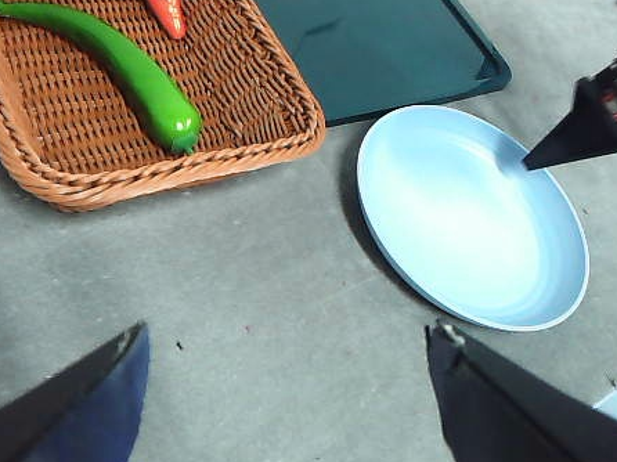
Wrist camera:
> Please estimate how far the pepper at column 136, row 69 lies ahead of the gripper tips along its pointing axis. Answer in a sentence.
The pepper at column 136, row 69 is 11.3 inches ahead.
> What horizontal-and-vertical displacement aligns the gripper with the pepper at column 136, row 69? Answer in a sentence.
Slide 3.8 inches left and 0.8 inches up.
